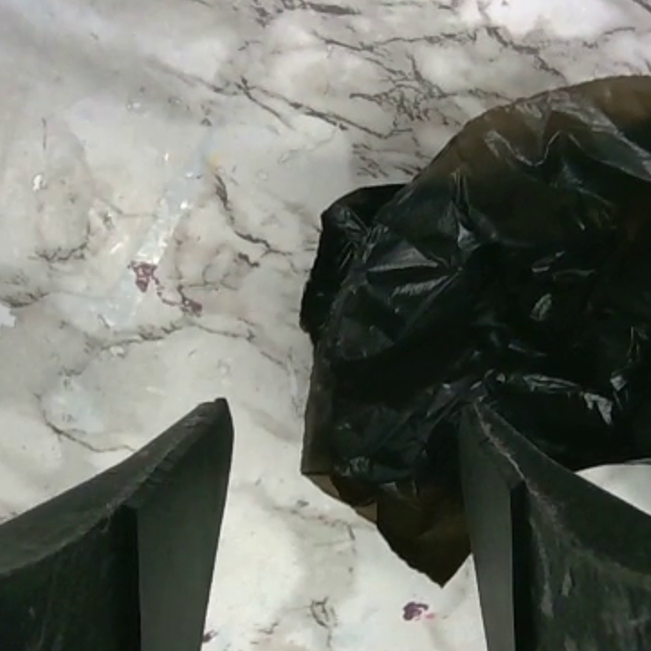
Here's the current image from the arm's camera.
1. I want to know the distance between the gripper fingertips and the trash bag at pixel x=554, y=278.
7.0cm
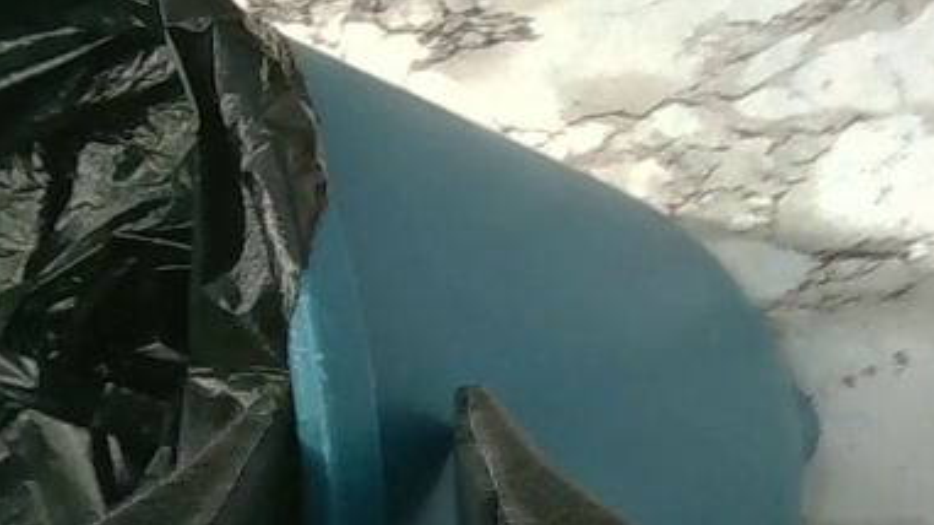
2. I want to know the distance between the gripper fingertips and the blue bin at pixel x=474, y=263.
3.5cm
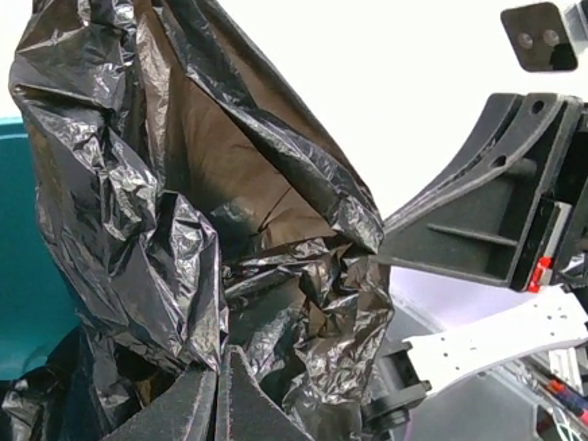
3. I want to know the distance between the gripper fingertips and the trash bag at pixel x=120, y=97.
7.5cm
